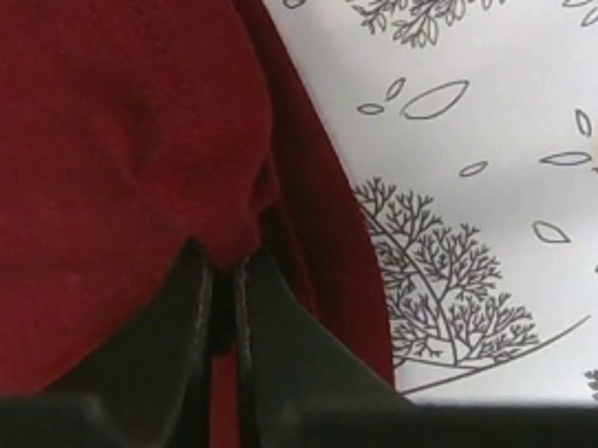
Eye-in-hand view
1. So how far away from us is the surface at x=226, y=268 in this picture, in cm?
12.8
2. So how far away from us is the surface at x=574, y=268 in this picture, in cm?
15.5
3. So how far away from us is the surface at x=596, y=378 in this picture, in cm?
16.7
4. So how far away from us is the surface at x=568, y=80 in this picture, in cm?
13.8
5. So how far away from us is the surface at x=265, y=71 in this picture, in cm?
13.5
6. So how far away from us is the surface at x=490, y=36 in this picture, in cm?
13.4
